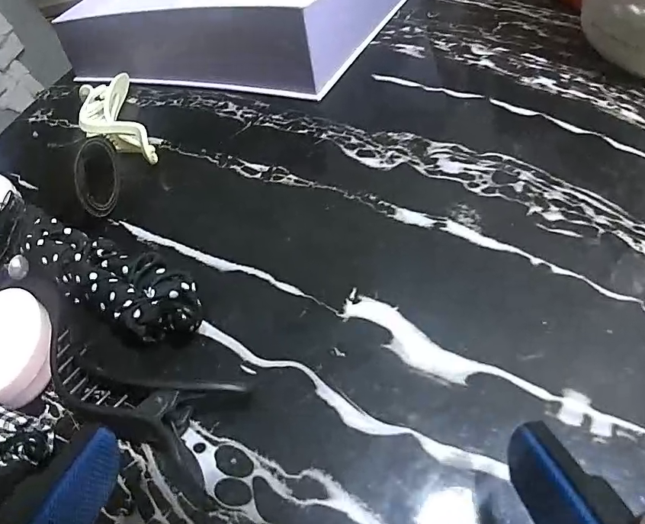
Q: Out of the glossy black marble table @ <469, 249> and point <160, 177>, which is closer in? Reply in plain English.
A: Looks like the glossy black marble table @ <469, 249>.
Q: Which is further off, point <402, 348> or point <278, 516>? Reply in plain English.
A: It's point <402, 348>.
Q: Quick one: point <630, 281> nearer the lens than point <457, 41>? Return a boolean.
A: True
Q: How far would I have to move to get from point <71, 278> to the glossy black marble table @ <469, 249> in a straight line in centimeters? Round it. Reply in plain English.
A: 16 cm
